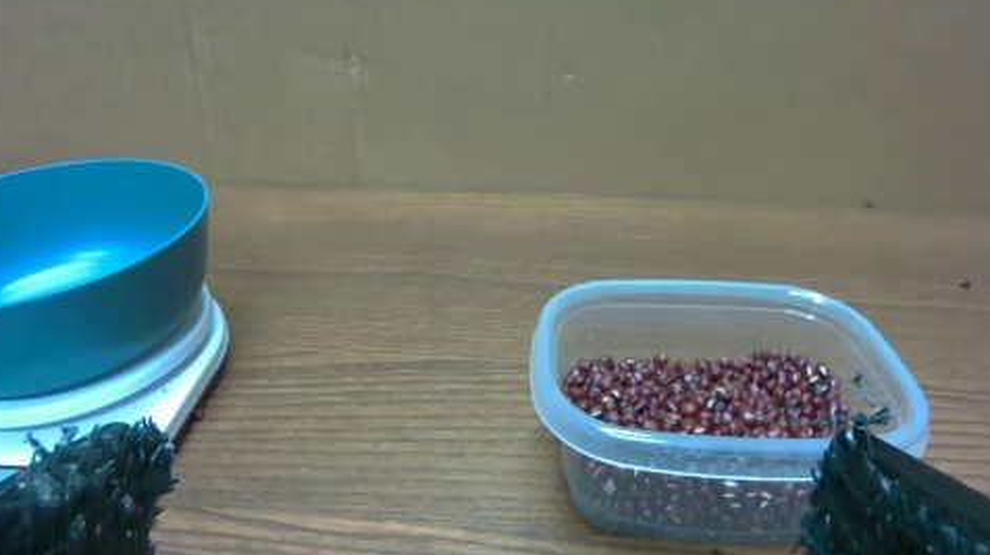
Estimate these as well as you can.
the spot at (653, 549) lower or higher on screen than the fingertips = lower
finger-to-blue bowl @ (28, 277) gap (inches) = 16
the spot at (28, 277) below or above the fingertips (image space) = above
